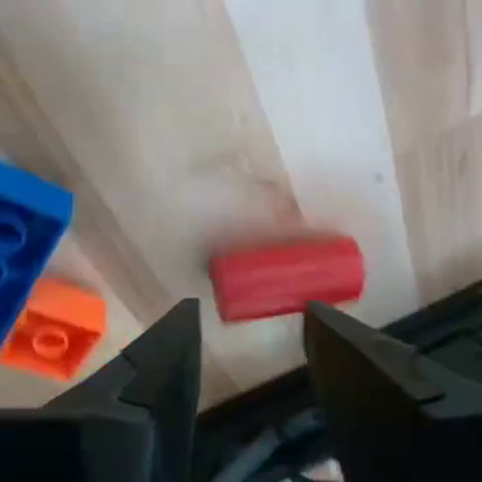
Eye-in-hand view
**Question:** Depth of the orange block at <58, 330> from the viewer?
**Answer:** 0.17 metres

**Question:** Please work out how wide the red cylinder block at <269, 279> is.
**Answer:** 0.03 metres

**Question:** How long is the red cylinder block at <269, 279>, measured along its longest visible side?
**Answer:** 0.06 metres

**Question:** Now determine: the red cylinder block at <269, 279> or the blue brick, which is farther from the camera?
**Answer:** the red cylinder block

